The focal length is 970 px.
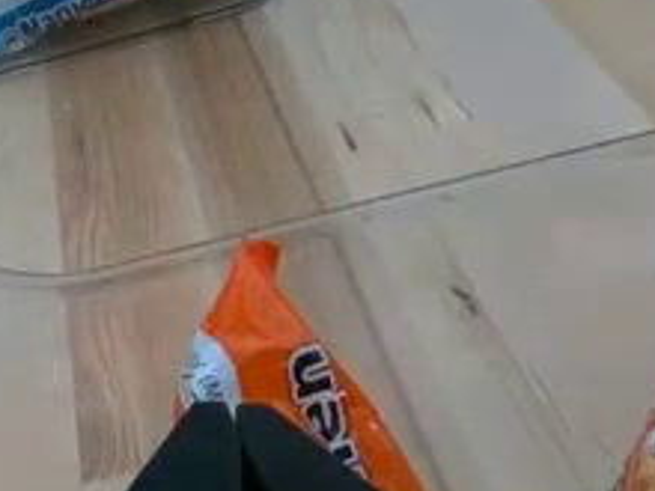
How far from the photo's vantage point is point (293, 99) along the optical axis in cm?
33.0

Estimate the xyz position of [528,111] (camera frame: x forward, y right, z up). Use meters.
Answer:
(0.307, 0.057, 0.039)

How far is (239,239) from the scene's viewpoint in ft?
0.888

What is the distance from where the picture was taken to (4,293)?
0.262 m

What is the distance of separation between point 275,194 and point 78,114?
97 millimetres

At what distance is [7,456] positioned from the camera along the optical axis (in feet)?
0.698

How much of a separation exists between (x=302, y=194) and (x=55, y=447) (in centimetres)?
10.8

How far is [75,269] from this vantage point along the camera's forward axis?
10.54 inches

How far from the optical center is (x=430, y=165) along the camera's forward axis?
0.291 m

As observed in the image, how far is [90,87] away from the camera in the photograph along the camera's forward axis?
1.166 feet

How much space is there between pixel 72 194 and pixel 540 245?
0.459ft

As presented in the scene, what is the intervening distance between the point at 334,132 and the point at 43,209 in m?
0.094

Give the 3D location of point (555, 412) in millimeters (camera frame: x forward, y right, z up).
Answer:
(213, 46, -35)

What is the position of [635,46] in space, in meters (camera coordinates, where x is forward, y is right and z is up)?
(0.328, 0.093, 0.062)

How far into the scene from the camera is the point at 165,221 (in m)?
0.282

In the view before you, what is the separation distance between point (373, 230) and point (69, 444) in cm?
10.2

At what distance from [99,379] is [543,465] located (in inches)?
4.02

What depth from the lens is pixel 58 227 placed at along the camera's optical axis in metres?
0.286
